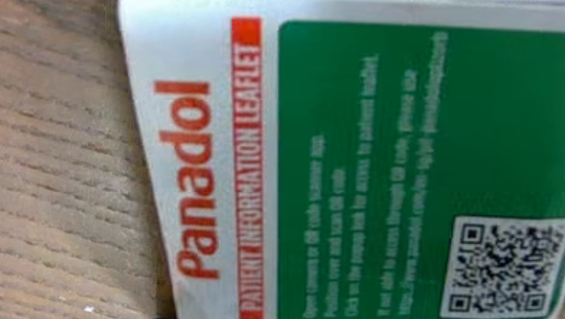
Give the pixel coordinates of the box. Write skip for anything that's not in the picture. (399,189)
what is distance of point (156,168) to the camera approximately 65 mm
